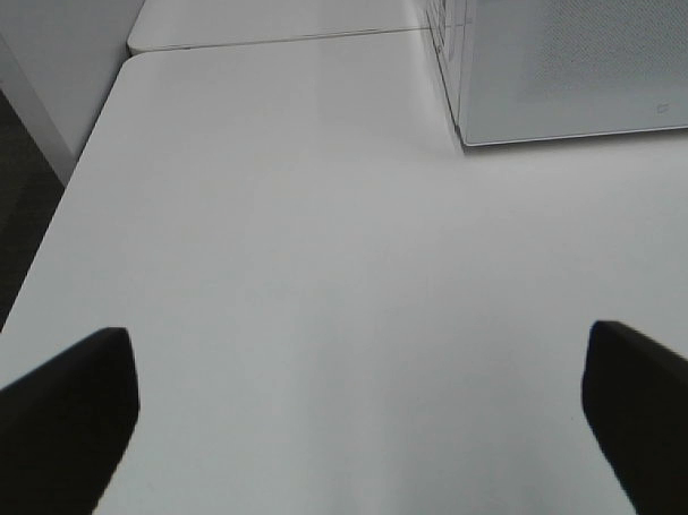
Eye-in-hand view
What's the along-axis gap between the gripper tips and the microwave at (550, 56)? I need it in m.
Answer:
About 0.347 meters.
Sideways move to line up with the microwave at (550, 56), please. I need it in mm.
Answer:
152 millimeters right.
